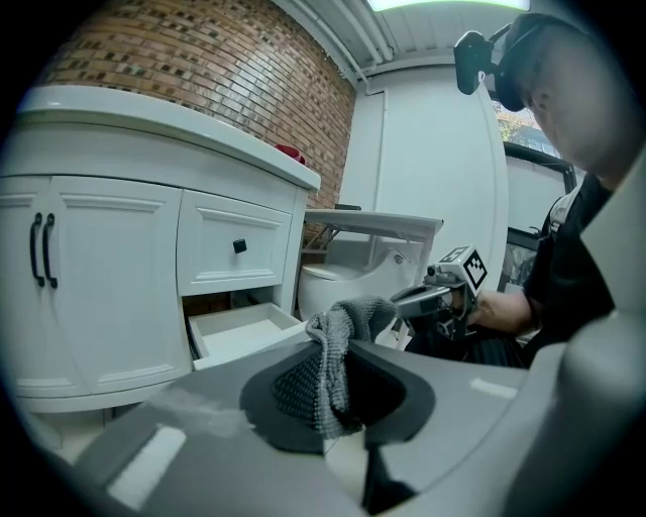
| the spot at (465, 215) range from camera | 91.0 centimeters |
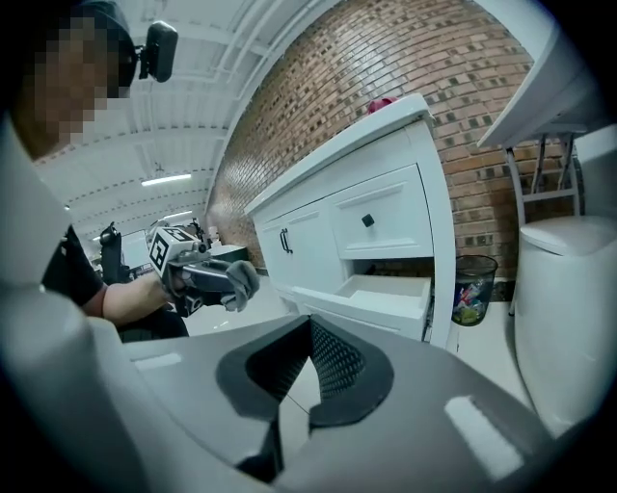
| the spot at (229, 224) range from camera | 303.6 centimeters |
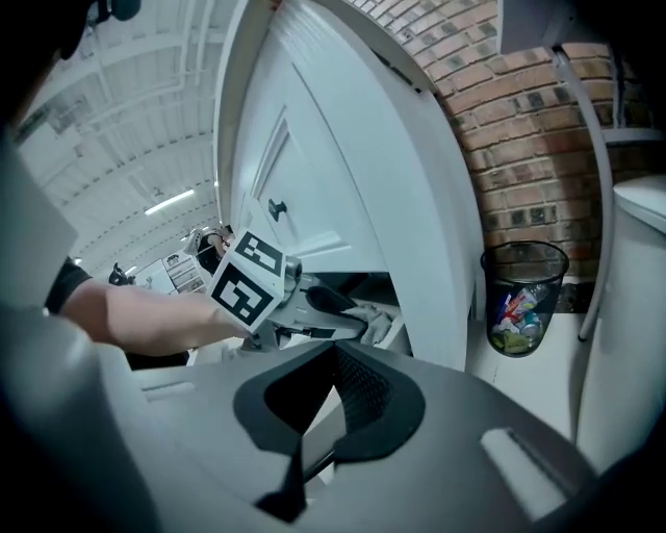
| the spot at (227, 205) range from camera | 54.9 centimeters |
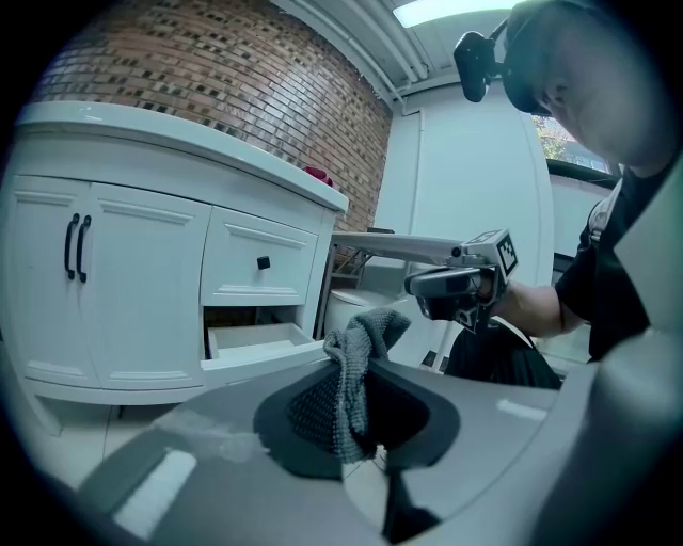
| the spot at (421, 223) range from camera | 121.1 centimeters |
